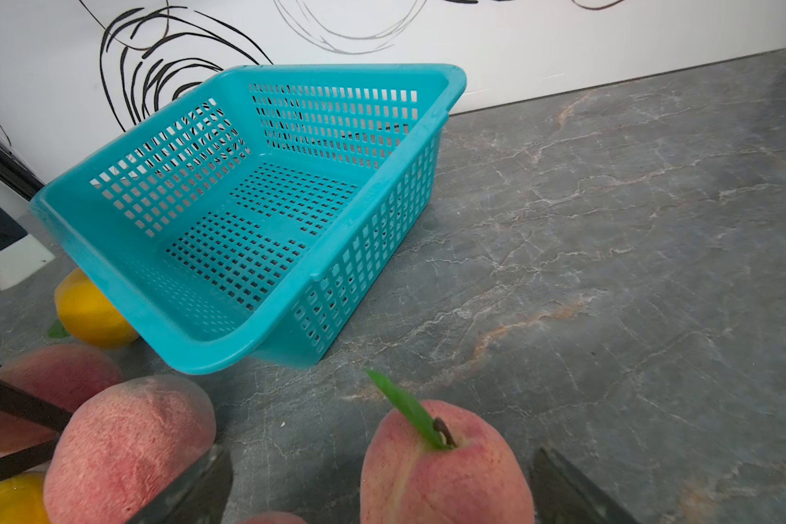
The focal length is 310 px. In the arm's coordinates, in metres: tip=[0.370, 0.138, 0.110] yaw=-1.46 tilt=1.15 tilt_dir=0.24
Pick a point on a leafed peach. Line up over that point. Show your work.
Leafed peach: at (447, 483)
Going straight down, the gripper lands at: (415, 450)
Offset right in the picture ≈ 0.012 m
Offset up in the picture ≈ -0.010 m
Picture right, in the arm's axes = (cos(yaw), sin(yaw)) = (cos(-1.46), sin(-1.46)) = (0.111, -0.994)
Picture up, in the arm's axes = (-sin(yaw), cos(yaw)) = (0.994, 0.111)
Move = offset right × picture right + offset up × picture up = 0.012 × (0.111, -0.994) + (-0.010) × (0.994, 0.111) = (-0.009, -0.013) m
Target = tip + move = (0.370, 0.138) + (-0.009, -0.013) = (0.361, 0.125) m
Length of the move = √((-0.009)² + (-0.013)²) = 0.016 m
Already lined up (within 0.02 m)? 0.016 < 0.02, so yes
